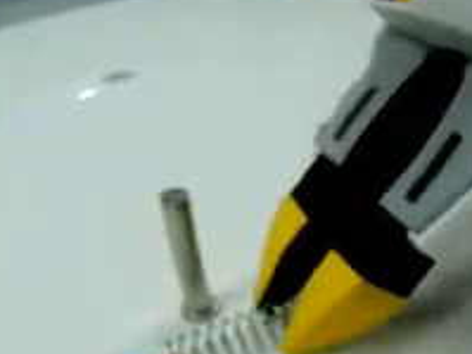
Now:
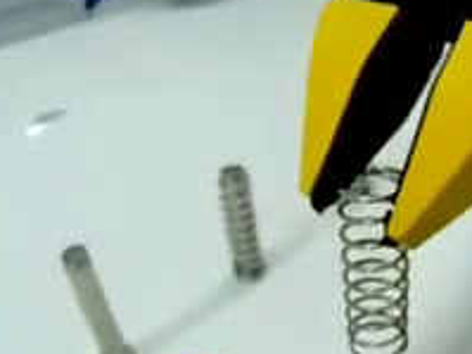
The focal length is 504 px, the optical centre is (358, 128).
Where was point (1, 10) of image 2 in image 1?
out of view
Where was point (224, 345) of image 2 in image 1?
hidden
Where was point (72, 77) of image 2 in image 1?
[138, 42]
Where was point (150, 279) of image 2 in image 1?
[222, 234]
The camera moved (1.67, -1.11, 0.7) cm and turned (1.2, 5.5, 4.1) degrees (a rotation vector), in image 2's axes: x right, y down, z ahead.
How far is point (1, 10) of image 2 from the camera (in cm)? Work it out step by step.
In image 1: out of view, so can't triangulate
Depth: about 86.4 cm
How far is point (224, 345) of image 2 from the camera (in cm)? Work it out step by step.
In image 1: hidden, so can't triangulate
Depth: about 19.6 cm
